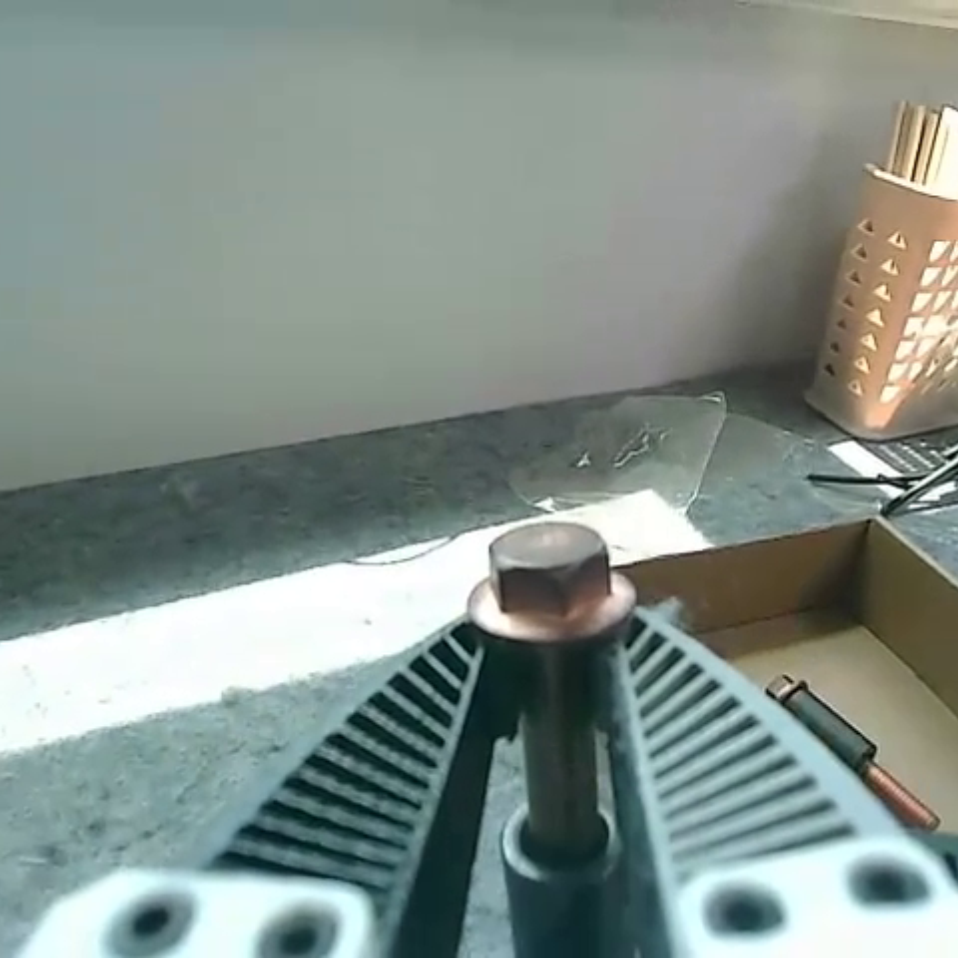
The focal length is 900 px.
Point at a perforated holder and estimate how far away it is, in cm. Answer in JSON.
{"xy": [923, 250], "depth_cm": 52.1}
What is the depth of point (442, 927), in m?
0.089
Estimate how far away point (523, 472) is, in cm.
50.1
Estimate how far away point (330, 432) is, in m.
0.504
